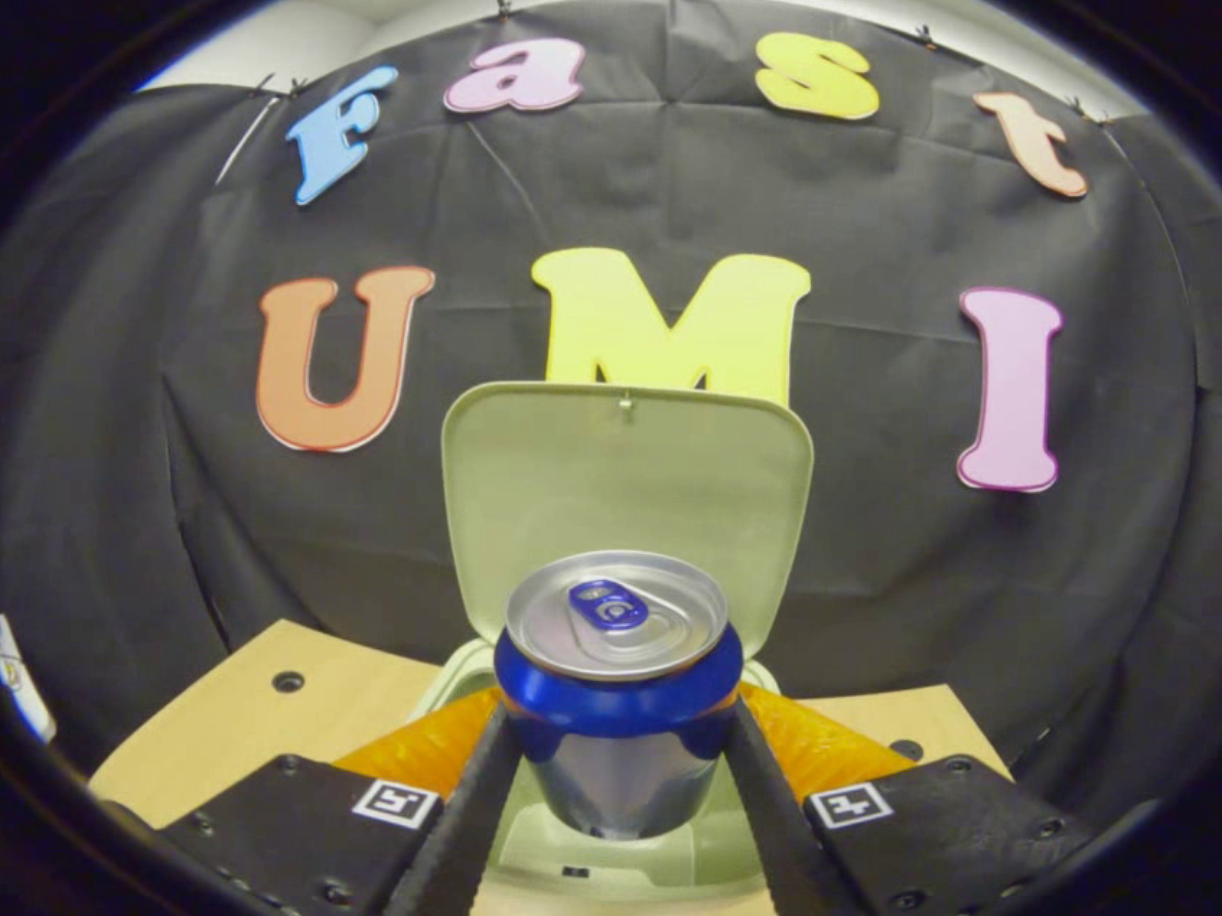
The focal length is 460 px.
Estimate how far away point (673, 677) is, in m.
0.096
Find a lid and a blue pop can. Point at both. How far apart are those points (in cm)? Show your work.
Lid: pixel (596, 466), depth ≈ 22.8 cm
Blue pop can: pixel (621, 658), depth ≈ 9.7 cm
Difference in the image plane ≈ 5.6 cm
Depth difference = 22.8 - 9.7 = 13.1 cm
Total distance = √(difference in the image plane² + depth difference²) = √(5.6² + 13.1²) = 14.2 cm
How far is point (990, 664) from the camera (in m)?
0.523
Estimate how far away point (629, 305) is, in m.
0.518
